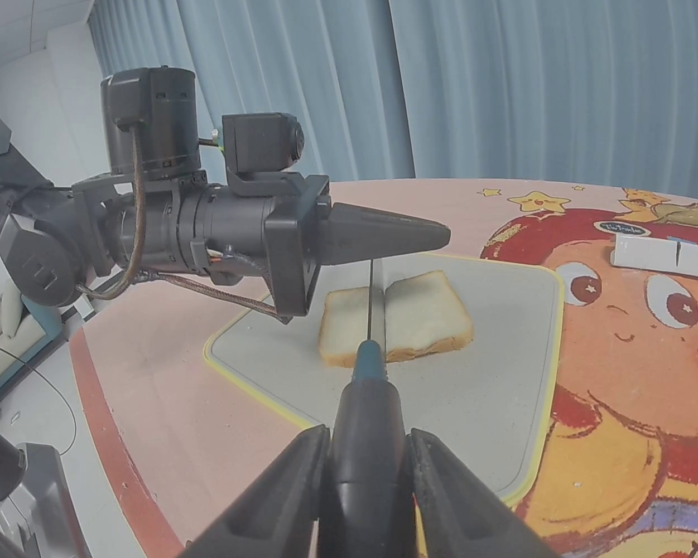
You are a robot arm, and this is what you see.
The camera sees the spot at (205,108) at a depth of 143.3 cm.
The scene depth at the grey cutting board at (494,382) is 14.6 cm.
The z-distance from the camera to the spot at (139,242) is 13.4 cm.
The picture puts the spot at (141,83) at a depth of 11.1 cm.
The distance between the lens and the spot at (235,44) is 109.5 cm.
